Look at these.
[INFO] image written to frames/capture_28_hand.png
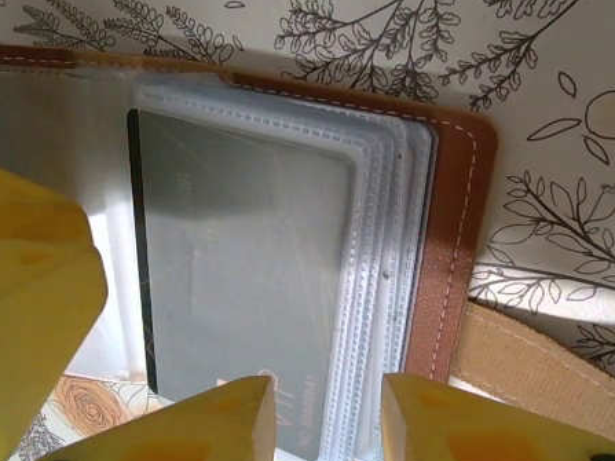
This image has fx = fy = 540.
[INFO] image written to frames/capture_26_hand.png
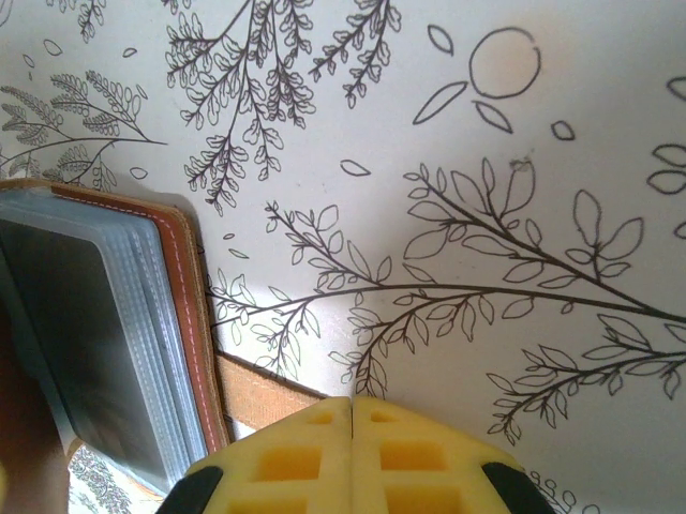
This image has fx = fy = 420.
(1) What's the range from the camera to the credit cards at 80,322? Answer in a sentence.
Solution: In camera coordinates, the credit cards at 80,322 have a depth of 4.2in.
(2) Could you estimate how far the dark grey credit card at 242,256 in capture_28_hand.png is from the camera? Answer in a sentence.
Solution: By my estimate, the dark grey credit card at 242,256 in capture_28_hand.png is 4.8in from the camera.
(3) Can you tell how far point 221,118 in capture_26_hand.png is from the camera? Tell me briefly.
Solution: Point 221,118 in capture_26_hand.png lies at roughly 3.3in from the camera.
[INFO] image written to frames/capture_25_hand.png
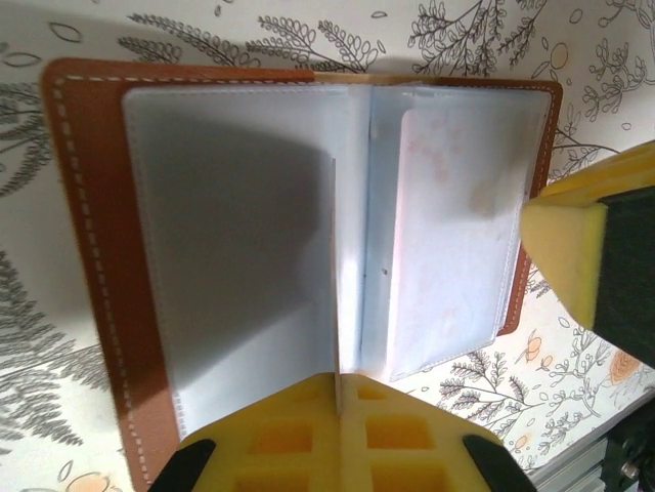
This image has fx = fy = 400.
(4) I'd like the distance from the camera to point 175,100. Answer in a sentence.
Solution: Seen from the camera, point 175,100 lies at a depth of 3.6in.
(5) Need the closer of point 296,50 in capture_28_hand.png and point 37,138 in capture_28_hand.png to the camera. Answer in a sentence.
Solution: Comparing how far point 296,50 in capture_28_hand.png and point 37,138 in capture_28_hand.png are from the camera, the nearer is point 296,50 in capture_28_hand.png.
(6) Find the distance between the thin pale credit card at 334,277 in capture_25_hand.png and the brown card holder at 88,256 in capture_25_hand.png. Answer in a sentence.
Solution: The vector from the thin pale credit card at 334,277 in capture_25_hand.png to the brown card holder at 88,256 in capture_25_hand.png has a length of 2.5in.
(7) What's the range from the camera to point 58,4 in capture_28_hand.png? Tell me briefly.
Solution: From the lens, point 58,4 in capture_28_hand.png is about 5.3in away.
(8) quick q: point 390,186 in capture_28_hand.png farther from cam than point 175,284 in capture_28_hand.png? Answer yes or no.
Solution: No
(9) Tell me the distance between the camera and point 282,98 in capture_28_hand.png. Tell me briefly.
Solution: Measured from the camera, point 282,98 in capture_28_hand.png is 4.4in away.
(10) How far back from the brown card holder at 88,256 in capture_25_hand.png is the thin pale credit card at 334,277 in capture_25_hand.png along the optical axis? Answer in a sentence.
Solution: The range offset of the thin pale credit card at 334,277 in capture_25_hand.png beyond the brown card holder at 88,256 in capture_25_hand.png is 0.9in.
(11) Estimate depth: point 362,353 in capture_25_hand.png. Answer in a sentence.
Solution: From where the picture was taken, point 362,353 in capture_25_hand.png is about 5.4in away.
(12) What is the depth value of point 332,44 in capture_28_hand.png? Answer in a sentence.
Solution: The range from the camera to point 332,44 in capture_28_hand.png is 4.2in.
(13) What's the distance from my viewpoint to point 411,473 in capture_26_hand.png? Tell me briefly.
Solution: The depth of point 411,473 in capture_26_hand.png is 2.4in.
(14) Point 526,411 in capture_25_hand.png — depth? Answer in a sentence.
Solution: The range from the camera to point 526,411 in capture_25_hand.png is 8.7in.
